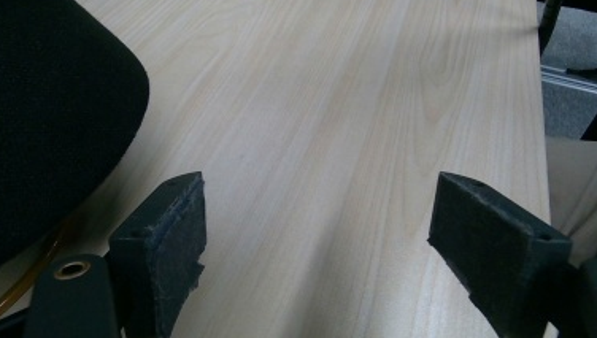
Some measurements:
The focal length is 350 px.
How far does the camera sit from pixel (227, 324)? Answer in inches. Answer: That's 6.0 in.
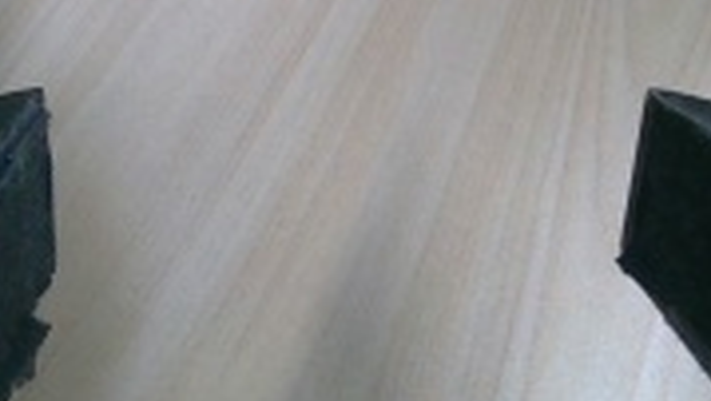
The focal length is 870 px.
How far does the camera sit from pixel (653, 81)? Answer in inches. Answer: That's 8.5 in.
